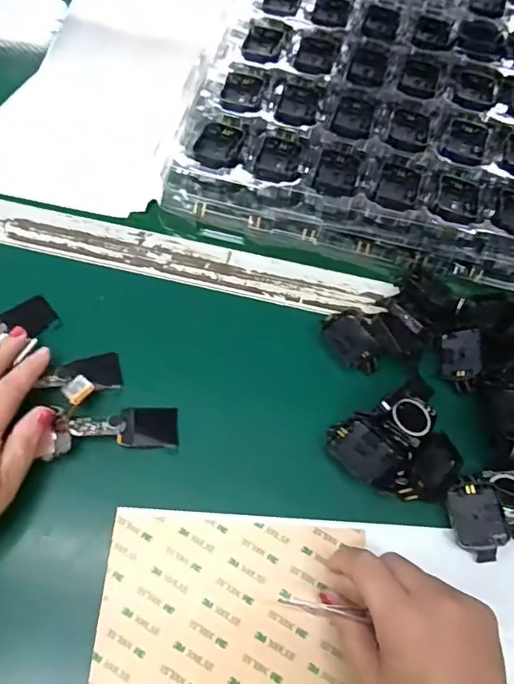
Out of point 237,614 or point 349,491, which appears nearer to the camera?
point 237,614

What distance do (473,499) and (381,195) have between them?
8.98 inches

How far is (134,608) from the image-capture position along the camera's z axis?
0.303 m

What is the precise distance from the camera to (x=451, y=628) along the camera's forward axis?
251 mm

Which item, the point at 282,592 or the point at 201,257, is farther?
the point at 201,257

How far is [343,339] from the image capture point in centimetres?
38.8

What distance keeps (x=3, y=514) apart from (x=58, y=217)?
0.793 feet

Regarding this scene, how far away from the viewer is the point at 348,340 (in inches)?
15.25

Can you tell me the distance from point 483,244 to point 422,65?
193 millimetres

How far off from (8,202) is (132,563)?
12.52 inches

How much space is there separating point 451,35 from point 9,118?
16.26 inches

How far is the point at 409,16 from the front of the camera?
518 mm

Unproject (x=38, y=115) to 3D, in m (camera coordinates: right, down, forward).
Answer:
(-0.202, -0.207, 0.506)

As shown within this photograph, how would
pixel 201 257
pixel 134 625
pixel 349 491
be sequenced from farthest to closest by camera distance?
pixel 201 257 > pixel 349 491 > pixel 134 625

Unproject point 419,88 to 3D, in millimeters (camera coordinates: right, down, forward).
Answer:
(139, -214, 465)

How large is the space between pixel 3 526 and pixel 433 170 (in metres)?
0.400

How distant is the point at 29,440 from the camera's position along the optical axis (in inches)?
12.82

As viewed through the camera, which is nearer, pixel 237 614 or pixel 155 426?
pixel 237 614

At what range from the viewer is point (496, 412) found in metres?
0.347

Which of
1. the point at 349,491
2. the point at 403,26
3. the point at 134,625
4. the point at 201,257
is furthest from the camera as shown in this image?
the point at 403,26

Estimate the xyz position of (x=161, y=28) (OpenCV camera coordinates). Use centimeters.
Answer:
(-9.6, -31.0, 55.2)

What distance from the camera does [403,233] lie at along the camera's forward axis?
1.332 feet

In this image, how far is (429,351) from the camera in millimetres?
391
